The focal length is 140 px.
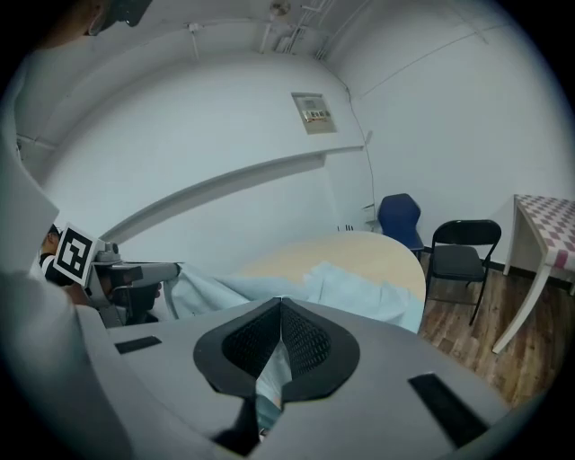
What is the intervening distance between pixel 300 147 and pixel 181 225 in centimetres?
133.3

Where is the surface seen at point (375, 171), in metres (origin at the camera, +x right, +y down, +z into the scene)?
(1.144, -0.761, 1.476)

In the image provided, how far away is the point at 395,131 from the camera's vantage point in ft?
3.420

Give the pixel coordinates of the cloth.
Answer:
(269, 382)

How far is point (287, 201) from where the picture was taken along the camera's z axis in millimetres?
1361

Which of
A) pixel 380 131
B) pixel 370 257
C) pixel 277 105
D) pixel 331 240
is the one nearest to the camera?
pixel 370 257

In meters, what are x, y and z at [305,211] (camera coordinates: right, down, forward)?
(0.197, -0.203, 1.437)

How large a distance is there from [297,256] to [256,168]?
0.927 meters

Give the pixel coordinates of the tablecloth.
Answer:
(359, 292)

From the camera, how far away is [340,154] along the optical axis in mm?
1388

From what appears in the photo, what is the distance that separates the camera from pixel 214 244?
3.866 ft

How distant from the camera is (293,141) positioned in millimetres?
1143

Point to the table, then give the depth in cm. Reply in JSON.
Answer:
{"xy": [359, 256], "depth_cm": 59.0}

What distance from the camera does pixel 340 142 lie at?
131.7cm

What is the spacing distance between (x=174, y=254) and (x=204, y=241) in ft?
1.089

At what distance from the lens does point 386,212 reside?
1.176 m

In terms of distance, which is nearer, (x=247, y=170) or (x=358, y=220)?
(x=247, y=170)

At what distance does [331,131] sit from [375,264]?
1.485 meters

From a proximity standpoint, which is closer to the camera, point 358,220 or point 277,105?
point 277,105

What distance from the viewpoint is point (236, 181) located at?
118.2 cm
